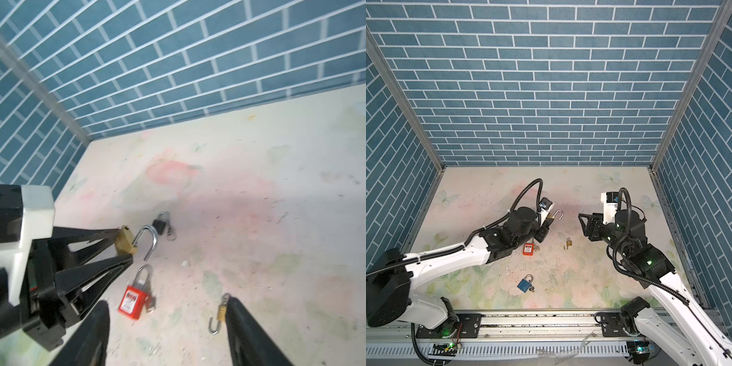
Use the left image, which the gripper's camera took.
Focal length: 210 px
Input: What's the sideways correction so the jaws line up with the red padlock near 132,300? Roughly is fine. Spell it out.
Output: six centimetres to the left
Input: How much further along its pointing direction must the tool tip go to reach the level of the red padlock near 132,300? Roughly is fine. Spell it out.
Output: nineteen centimetres
